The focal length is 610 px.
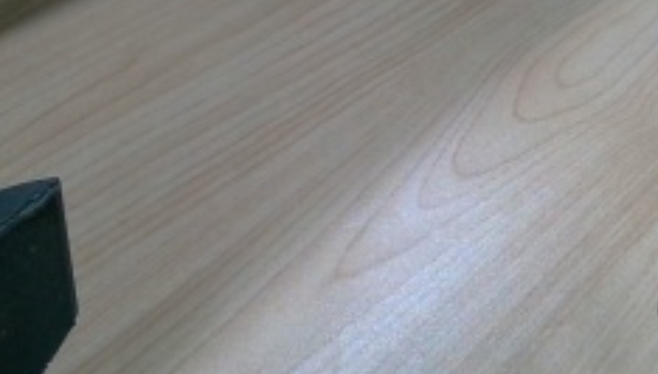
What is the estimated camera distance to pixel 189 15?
0.810 feet

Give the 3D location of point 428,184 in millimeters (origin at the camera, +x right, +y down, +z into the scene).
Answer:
(27, -1, 168)

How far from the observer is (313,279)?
0.492 feet

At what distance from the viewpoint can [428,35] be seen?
0.717 feet

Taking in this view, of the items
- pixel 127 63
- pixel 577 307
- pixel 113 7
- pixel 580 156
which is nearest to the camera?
pixel 577 307

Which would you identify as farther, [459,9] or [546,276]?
[459,9]

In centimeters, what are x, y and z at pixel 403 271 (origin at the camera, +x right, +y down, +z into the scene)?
(1.8, 2.0, 14.9)

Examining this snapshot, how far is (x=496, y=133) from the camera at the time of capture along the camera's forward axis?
0.18 metres

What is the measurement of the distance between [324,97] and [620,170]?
0.09 m

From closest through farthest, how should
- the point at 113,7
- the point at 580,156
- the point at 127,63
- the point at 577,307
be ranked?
the point at 577,307 < the point at 580,156 < the point at 127,63 < the point at 113,7

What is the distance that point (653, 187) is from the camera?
0.523 ft

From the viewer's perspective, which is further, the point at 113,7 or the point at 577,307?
the point at 113,7

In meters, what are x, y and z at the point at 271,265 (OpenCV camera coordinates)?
(-0.015, 0.020, 0.154)

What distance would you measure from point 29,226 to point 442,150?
0.12 metres

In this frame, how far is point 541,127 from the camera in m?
0.18

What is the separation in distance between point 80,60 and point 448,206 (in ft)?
0.51

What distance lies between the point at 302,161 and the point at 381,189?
1.02 inches

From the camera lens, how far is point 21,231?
0.08 metres

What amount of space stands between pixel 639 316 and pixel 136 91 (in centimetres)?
16.9

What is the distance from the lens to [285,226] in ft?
0.53

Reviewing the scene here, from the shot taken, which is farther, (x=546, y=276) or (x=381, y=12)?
(x=381, y=12)

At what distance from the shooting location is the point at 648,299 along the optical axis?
0.14 metres
